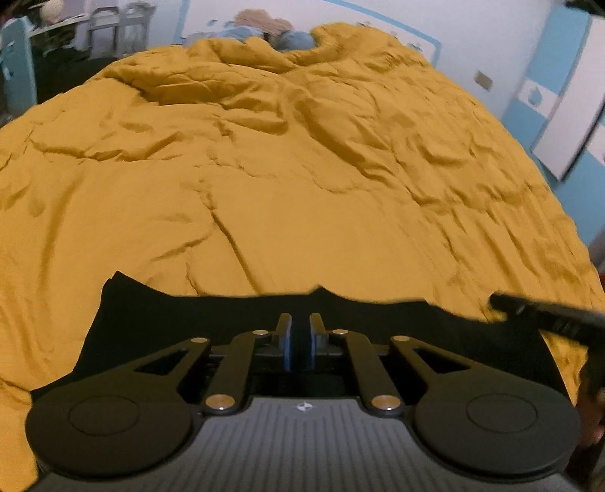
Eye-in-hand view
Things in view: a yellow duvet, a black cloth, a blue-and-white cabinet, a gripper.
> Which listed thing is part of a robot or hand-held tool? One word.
Gripper
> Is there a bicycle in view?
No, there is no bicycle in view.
> please estimate depth for the black garment at 189,322
Give it in centimetres.
19.6 cm
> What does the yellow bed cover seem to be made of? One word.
Fabric
